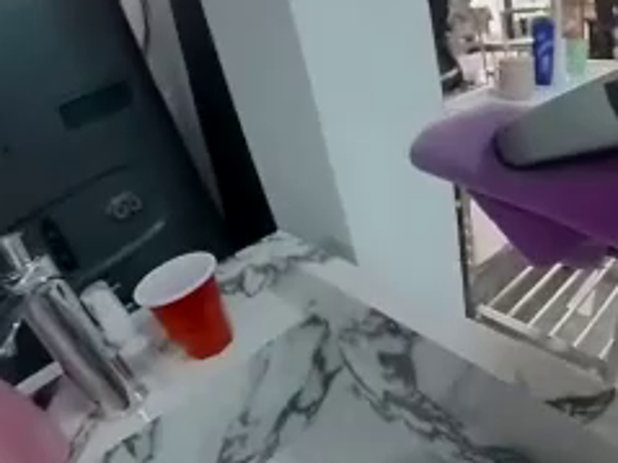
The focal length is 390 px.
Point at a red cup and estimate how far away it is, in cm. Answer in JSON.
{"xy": [182, 293], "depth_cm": 29.1}
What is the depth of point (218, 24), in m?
0.475
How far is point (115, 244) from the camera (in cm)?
54.0
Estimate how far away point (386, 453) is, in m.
0.359
